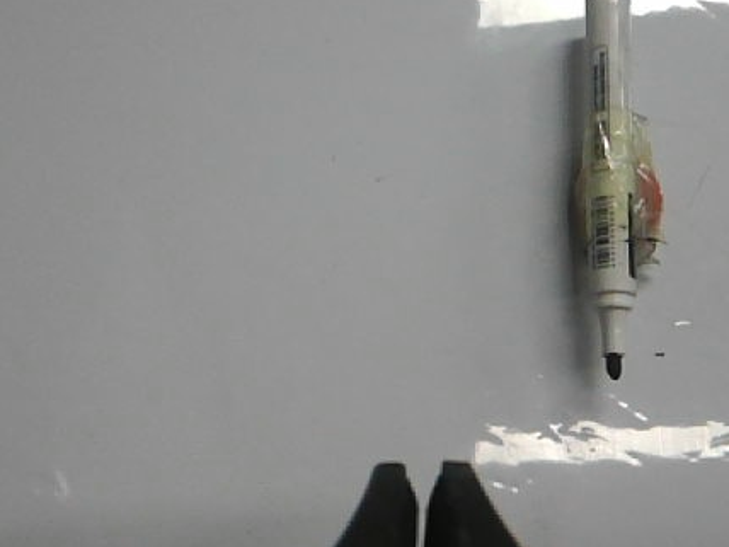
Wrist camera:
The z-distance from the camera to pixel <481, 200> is 11.5 inches.
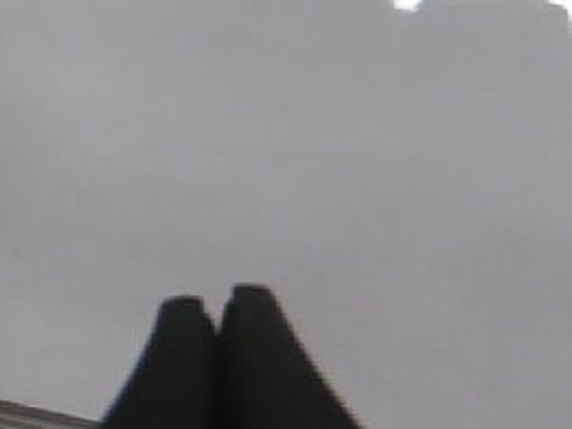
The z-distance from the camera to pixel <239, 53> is 11.7 inches.
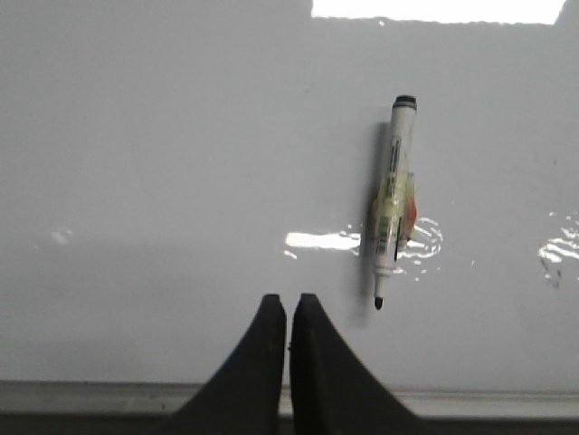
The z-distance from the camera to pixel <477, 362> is 11.6 inches.
